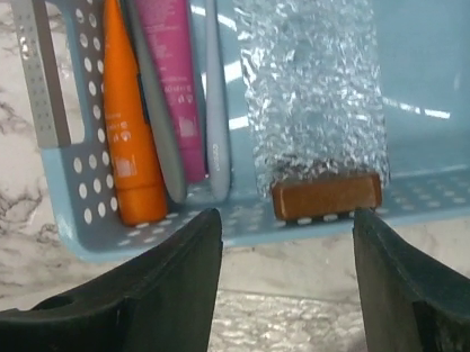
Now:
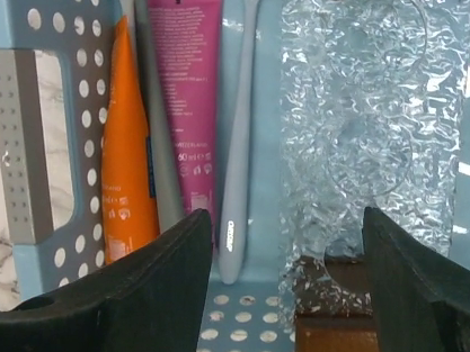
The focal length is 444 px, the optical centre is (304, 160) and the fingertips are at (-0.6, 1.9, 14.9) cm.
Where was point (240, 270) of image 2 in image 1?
[229, 188]
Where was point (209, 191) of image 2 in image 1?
[193, 117]
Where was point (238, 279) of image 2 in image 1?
[228, 196]
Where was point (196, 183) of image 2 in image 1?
[182, 110]
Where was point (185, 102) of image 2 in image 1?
[165, 47]
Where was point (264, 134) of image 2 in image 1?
[231, 65]
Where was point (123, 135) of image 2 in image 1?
[119, 71]
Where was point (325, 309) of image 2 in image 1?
[293, 176]
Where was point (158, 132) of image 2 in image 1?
[146, 70]
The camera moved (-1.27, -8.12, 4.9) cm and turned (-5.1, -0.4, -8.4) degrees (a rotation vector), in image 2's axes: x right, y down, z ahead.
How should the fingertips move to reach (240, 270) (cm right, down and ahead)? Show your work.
Same point in image 1: (229, 188)
Lens distortion: small
With the camera's turn undone = (229, 188) rotated by (5.1, 0.4, 8.4) degrees = (232, 138)
Shift in y = 138 - 270 = -132 px
Pixels from centre = 138 - 160 = -22 px
Depth = (focal length * move down - pixels from centre * move ahead) / shift = (444 * (-8.12) - (-22) * 4.9) / (-132) = (-3605.28 - (-107.8)) / (-132) = -3497.48 / (-132) = 26.5 cm
Right of the camera = (x - centre x) * depth / focal length = (240 - 304) * 26.5 / 444 = -3.8 cm
Down from the camera = (y - centre y) * depth / focal length = (270 - 160) * 26.5 / 444 = 6.6 cm
Offset = (right, down, depth) - fingertips = (-3.8, 6.6, 26.5) - (-0.6, 1.9, 14.9) = (-3.2, 4.7, 11.6) cm
Would closing now pinch that exact spot? no
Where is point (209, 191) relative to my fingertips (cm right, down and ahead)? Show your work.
Same point in image 1: (193, 117)
Lens distortion: small
With the camera's turn undone = (193, 117) rotated by (5.1, 0.4, 8.4) degrees = (205, 61)
Shift in y = 61 - 191 = -130 px
Pixels from centre = 61 - 160 = -99 px
Depth = (focal length * move down - pixels from centre * move ahead) / shift = (444 * (-8.12) - (-99) * 4.9) / (-130) = (-3605.28 - (-485.1)) / (-130) = -3120.18 / (-130) = 24.0 cm
Right of the camera = (x - centre x) * depth / focal length = (209 - 304) * 24.0 / 444 = -5.1 cm
Down from the camera = (y - centre y) * depth / focal length = (191 - 160) * 24.0 / 444 = 1.7 cm
Offset = (right, down, depth) - fingertips = (-5.1, 1.7, 24.0) - (-0.6, 1.9, 14.9) = (-4.5, -0.2, 9.1) cm
Would closing now pinch that exact spot? no
